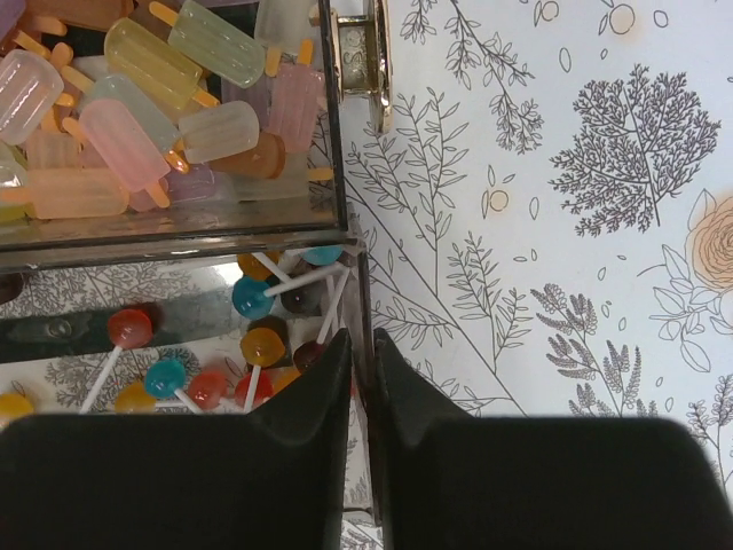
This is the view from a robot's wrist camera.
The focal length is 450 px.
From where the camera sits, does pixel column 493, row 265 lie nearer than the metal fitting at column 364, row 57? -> No
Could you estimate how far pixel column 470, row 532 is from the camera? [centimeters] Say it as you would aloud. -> Three centimetres
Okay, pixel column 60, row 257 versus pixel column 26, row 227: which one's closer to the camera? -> Pixel column 60, row 257
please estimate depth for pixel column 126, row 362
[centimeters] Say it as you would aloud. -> Seventeen centimetres
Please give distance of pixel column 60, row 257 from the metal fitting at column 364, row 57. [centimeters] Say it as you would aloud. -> Ten centimetres
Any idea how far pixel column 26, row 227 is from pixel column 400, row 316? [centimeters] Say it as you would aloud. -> Thirteen centimetres
